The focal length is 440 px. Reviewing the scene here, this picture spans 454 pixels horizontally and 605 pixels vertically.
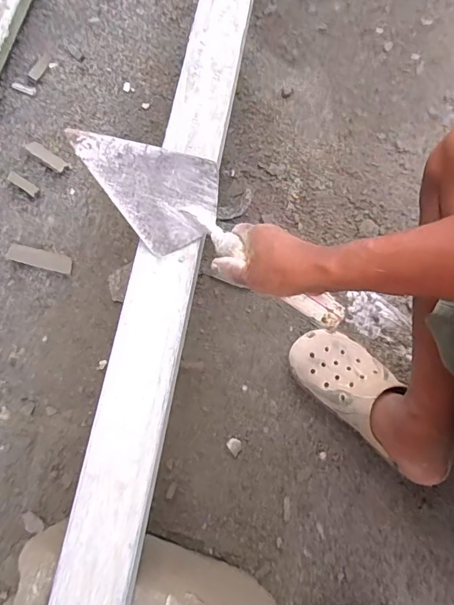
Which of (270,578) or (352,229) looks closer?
(270,578)

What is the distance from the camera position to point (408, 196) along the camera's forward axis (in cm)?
78.2

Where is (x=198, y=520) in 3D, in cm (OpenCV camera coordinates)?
(-4.4, 32.8, 65.8)

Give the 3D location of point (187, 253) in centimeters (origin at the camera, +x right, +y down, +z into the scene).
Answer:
(-4.9, -6.1, 54.2)

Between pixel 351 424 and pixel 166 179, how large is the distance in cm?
44.4

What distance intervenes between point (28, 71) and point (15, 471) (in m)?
0.740

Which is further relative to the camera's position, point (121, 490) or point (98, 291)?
point (98, 291)

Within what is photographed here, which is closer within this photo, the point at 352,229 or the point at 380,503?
the point at 380,503

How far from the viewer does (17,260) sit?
0.734 metres

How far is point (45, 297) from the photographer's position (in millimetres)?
738

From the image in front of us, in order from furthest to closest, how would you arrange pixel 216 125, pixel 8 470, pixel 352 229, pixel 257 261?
pixel 352 229
pixel 8 470
pixel 216 125
pixel 257 261

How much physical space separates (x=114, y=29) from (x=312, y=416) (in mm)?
858

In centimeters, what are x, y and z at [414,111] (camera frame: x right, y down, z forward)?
(35.2, -35.8, 82.7)

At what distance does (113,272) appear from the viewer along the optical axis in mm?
753

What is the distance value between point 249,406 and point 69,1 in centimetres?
90.5

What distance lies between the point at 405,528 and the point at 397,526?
13 mm

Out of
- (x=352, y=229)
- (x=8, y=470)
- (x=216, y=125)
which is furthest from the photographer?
(x=352, y=229)

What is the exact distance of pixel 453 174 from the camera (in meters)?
0.459

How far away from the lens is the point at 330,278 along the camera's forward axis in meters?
0.420

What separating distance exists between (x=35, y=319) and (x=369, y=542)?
2.074ft

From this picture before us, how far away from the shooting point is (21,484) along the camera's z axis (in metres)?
0.667

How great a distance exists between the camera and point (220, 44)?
64.1 centimetres

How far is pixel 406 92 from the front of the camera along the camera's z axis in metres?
0.839
